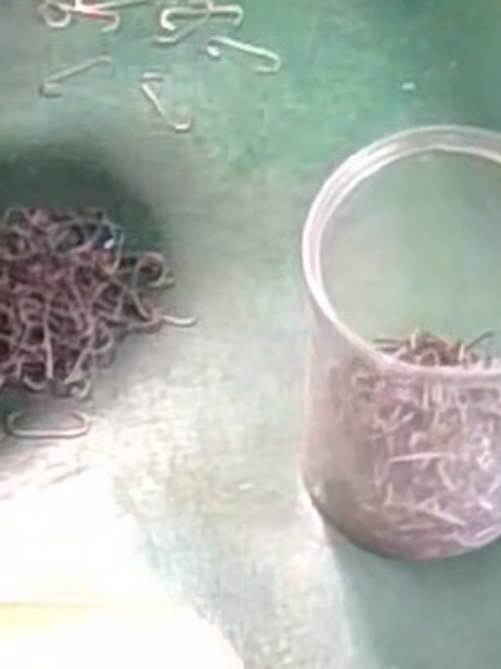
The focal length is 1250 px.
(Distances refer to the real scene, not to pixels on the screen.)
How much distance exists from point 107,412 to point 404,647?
0.164 metres

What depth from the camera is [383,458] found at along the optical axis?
0.480 metres

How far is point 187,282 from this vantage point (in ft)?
1.915

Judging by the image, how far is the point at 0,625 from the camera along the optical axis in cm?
21.9

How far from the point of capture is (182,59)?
68.2cm

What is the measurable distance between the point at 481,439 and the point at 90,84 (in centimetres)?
30.7

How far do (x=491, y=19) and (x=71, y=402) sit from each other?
321 millimetres

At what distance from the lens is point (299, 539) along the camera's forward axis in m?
0.502

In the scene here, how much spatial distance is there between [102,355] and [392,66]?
242 mm

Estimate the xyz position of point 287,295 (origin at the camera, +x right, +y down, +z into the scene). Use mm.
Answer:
(17, -17, 581)

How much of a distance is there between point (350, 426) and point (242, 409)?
0.064 metres

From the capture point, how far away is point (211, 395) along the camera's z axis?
54.3cm

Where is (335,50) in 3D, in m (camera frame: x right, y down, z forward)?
(0.047, -0.152, 0.687)

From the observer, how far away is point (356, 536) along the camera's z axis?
1.608 ft

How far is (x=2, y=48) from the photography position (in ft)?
2.246

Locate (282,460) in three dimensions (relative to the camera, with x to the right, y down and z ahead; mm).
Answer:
(13, 53, 520)

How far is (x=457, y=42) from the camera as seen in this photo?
2.231 feet
